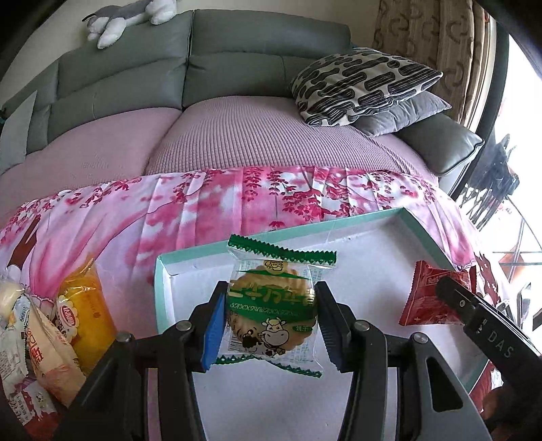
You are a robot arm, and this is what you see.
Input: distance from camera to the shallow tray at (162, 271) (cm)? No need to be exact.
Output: 15 cm.
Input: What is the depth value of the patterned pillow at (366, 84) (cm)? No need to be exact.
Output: 37 cm.
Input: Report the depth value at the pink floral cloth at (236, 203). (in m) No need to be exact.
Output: 0.24 m.
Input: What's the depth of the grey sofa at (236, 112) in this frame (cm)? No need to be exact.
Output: 48 cm.
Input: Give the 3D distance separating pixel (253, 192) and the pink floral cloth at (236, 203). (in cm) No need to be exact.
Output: 3 cm.
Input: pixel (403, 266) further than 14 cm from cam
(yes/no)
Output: Yes.
